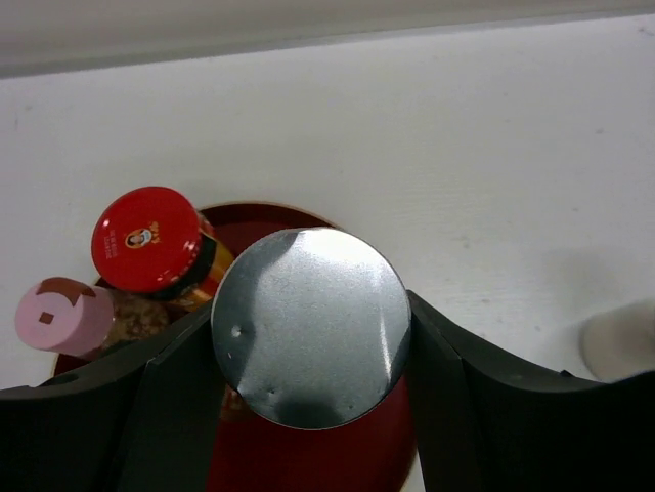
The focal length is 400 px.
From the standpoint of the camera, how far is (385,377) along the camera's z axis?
109 mm

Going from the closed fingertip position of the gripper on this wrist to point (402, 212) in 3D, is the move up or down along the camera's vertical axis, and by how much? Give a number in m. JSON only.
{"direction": "up", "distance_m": 0.053}

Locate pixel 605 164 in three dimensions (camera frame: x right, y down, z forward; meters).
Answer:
(0.261, -0.080, 0.376)

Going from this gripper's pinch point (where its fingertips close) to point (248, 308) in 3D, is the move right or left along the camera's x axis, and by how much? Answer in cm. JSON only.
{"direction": "left", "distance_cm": 1.8}

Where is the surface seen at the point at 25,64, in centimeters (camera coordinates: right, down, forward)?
(-36.7, -22.3, 48.0)

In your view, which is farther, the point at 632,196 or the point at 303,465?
the point at 632,196

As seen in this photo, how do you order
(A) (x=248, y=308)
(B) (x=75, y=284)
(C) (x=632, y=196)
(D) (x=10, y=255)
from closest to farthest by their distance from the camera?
(A) (x=248, y=308) → (B) (x=75, y=284) → (C) (x=632, y=196) → (D) (x=10, y=255)

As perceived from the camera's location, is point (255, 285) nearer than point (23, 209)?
Yes

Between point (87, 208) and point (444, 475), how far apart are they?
0.423 meters

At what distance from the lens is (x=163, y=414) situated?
0.280 ft

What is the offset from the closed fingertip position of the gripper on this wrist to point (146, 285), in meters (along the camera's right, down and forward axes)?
(-0.098, 0.001, 0.078)

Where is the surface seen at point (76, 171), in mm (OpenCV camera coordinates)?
(-266, -82, 419)

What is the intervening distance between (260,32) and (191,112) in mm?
125

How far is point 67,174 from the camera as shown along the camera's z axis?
0.419 metres

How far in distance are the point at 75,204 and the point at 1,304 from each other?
0.377ft

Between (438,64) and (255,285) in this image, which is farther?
(438,64)

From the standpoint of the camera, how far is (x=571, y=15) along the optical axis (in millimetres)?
435

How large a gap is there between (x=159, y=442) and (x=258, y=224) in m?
0.303

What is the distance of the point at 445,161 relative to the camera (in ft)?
1.276

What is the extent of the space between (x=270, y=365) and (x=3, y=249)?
422mm

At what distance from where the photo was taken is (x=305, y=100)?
1.394 ft

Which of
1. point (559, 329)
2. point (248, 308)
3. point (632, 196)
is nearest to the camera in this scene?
point (248, 308)

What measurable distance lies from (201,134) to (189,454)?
0.377 m

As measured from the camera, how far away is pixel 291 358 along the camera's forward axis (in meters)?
0.110

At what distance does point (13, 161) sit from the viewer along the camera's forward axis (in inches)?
16.91

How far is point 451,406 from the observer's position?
0.085 m

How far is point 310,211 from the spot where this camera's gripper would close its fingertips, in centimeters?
24.0
